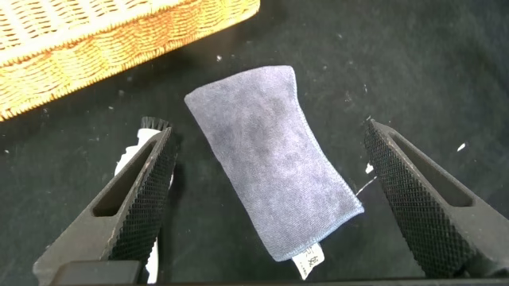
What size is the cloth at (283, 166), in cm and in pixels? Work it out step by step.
Actual size: about 16.6 cm
Edge pixels: (233, 75), (323, 237)
Apparent size = sqrt((323 - 233)^2 + (237 - 75)^2) = 185 px
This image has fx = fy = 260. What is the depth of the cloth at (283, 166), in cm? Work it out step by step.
Depth = focal length * actual size / apparent size = 260 * 16.6 / 185 = 23.3 cm
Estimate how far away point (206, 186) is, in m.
0.24
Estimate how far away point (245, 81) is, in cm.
24.1
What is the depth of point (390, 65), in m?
0.33
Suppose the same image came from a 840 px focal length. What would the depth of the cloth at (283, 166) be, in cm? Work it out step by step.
Depth = focal length * actual size / apparent size = 840 * 16.6 / 185 = 75.4 cm
